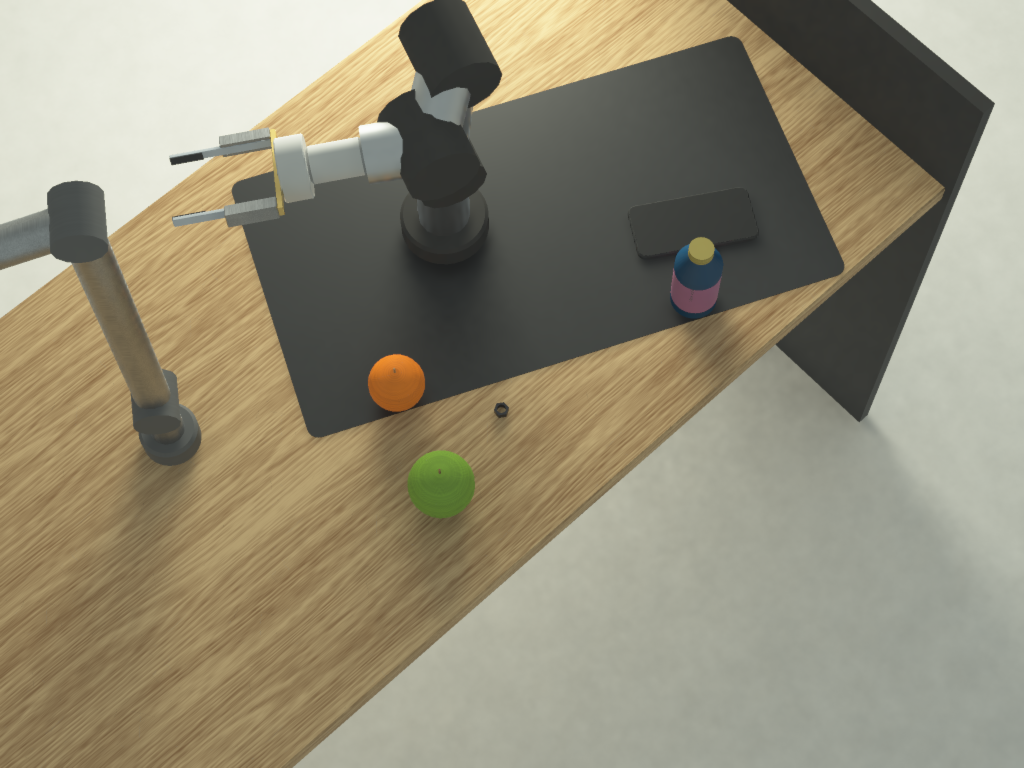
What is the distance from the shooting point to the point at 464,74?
2.001 meters

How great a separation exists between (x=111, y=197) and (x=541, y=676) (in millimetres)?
1122

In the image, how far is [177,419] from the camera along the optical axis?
2.142 metres

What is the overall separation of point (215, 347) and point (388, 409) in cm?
23.8

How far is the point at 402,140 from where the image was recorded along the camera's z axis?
201.4 cm

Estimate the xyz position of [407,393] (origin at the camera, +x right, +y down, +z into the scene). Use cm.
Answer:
(-12.3, 1.1, 222.7)

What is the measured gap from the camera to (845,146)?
2.416 metres

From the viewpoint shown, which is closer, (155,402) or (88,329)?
(155,402)

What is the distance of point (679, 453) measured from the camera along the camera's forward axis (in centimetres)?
305.3

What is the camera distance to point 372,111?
2.446 m

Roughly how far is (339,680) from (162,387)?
38.6 centimetres

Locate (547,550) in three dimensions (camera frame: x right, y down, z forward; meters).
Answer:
(0.056, 0.263, 2.989)

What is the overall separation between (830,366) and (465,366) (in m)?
0.914

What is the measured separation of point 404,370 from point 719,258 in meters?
0.396

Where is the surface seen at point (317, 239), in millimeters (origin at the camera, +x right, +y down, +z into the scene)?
(-244, -181, 2370)

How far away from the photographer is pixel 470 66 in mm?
1992

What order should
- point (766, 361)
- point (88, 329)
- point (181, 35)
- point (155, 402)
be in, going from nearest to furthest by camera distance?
point (155, 402) < point (88, 329) < point (766, 361) < point (181, 35)

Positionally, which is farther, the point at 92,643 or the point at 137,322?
the point at 92,643

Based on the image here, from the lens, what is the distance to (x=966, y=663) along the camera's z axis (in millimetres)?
2907

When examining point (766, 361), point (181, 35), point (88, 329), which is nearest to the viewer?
point (88, 329)

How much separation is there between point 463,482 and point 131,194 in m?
1.321

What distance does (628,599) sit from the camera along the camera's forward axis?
295.5cm
